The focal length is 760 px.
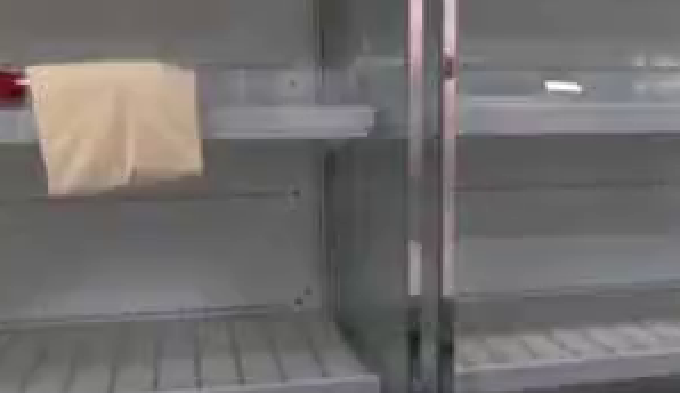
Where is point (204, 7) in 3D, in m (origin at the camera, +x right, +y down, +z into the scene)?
(-0.238, -0.327, 1.339)

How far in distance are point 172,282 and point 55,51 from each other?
438 mm

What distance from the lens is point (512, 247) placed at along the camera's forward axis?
145.3 cm

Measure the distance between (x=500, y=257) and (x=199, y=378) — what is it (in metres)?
0.67

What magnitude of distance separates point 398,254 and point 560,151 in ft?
2.08

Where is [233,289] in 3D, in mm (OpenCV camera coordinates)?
(-191, 168, 1351)

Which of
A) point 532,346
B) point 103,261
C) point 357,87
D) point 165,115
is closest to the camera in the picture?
point 165,115

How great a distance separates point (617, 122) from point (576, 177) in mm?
403

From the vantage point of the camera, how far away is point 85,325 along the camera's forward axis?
1276 millimetres

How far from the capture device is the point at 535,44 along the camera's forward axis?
1462 mm

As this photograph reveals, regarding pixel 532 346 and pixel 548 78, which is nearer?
pixel 532 346

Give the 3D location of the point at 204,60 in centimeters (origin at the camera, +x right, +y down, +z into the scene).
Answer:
(-24.0, -23.7, 134.6)

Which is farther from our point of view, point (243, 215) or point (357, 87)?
point (243, 215)

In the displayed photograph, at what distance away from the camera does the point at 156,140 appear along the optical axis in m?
0.94

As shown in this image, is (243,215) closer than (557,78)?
Yes

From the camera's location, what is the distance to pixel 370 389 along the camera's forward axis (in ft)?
3.33

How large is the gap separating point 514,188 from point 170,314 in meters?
0.68

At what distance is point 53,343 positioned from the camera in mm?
1176

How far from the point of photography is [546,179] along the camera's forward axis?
1.46 m

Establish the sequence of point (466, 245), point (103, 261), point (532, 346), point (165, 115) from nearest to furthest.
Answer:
point (165, 115) → point (532, 346) → point (103, 261) → point (466, 245)

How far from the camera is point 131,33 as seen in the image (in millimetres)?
1313

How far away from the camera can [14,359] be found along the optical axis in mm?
1100

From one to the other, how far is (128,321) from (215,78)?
52.0 cm
